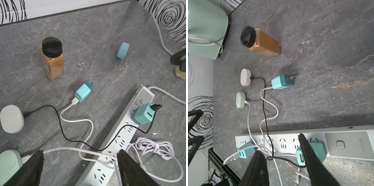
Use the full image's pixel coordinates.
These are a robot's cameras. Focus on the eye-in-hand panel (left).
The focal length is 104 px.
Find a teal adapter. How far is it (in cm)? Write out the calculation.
Position in the image: (143, 115)
Endpoints: (138, 124), (151, 103)
Apparent size = sqrt((151 - 138)^2 + (124 - 103)^2) = 25 px
True size ≈ 5.8 cm
Distance from the camera = focal length * true size / apparent size = 104 * 5.8 / 25 = 24.1 cm
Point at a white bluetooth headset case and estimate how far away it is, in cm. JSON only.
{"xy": [12, 118], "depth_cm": 22.7}
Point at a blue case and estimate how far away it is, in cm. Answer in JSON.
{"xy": [122, 50], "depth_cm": 36.1}
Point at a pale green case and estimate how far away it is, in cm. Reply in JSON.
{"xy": [7, 165], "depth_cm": 19.9}
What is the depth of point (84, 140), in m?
0.266
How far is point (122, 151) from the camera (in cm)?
8.7
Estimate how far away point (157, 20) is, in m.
0.572
